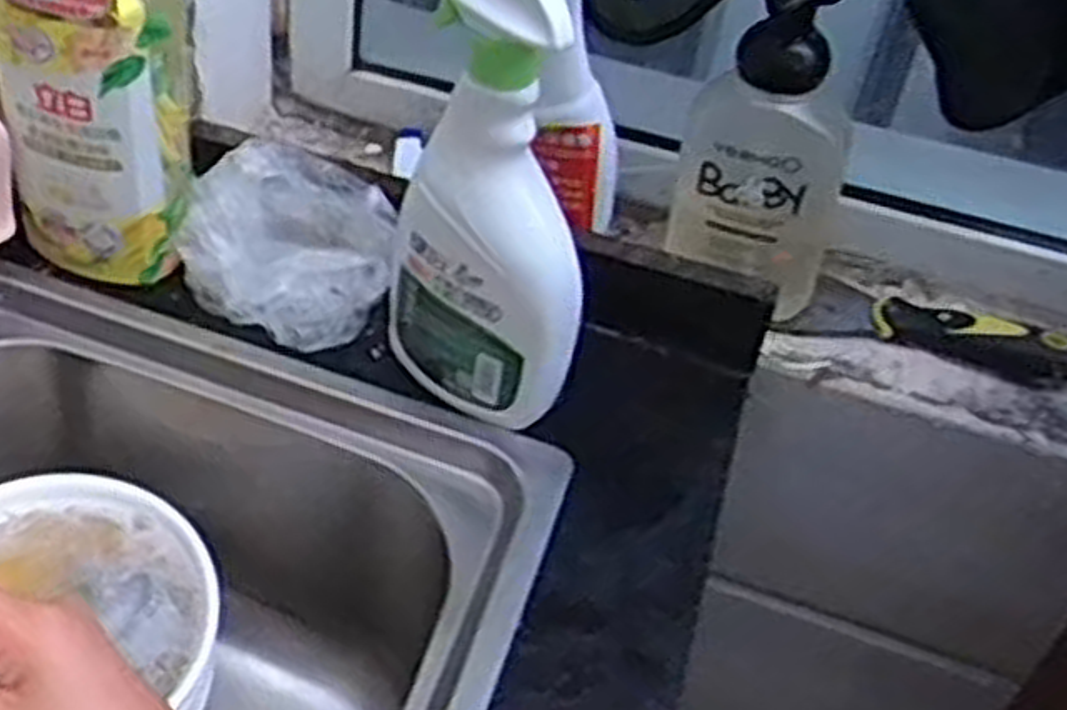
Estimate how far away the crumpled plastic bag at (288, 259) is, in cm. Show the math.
Opposite edges: (189, 200), (386, 294)
Physical size: about 12.3 cm
Size in the image = sqrt((386 - 189)^2 + (294 - 200)^2) = 218 px
Focal length: about 1210 px
Depth = focal length * physical size / size in the image = 1210 * 12.3 / 218 = 68.3 cm
